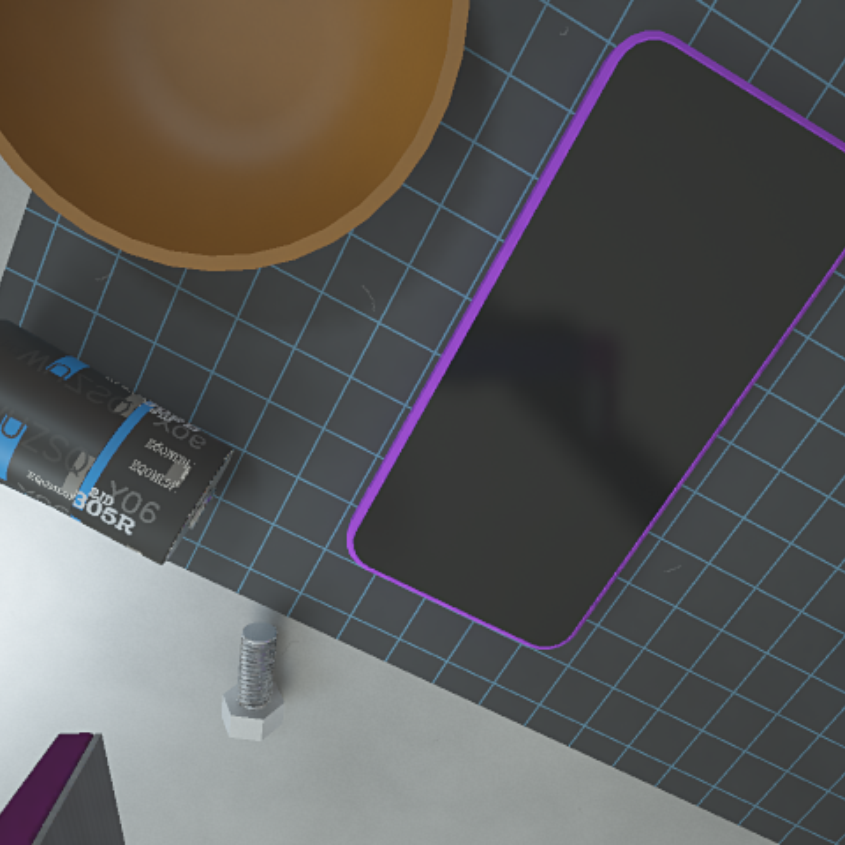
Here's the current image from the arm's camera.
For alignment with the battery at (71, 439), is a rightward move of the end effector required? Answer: nope
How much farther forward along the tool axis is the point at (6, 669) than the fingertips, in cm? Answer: In the gripper's forward direction, the gap from the tips to the point at (6, 669) measures 9.8 cm.
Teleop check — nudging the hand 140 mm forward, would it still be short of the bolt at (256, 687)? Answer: nope
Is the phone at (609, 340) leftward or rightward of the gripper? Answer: To grasp the phone at (609, 340), the jaws have to slide right.
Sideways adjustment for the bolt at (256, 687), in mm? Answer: To be in line with the bolt at (256, 687), the fingertips should slide 56 mm to the left.
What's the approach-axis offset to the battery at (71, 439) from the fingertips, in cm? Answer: Projected onto the approach axis, the distance from the fingertips to the battery at (71, 439) comes to 6.7 cm.
